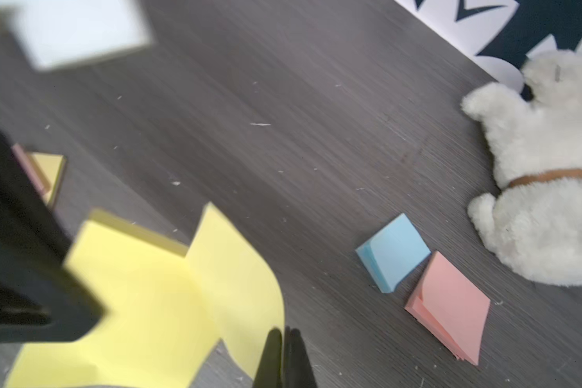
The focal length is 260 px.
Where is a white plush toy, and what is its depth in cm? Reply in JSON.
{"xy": [561, 226], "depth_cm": 25.2}
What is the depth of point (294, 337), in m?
0.087
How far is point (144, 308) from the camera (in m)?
0.119
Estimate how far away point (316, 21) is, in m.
0.388
